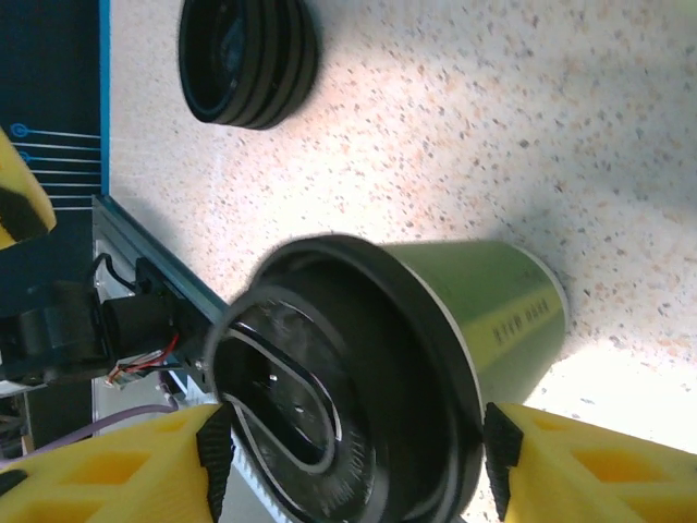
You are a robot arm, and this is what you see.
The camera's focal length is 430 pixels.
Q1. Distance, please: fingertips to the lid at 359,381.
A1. Around 0.4 in, I'd say.

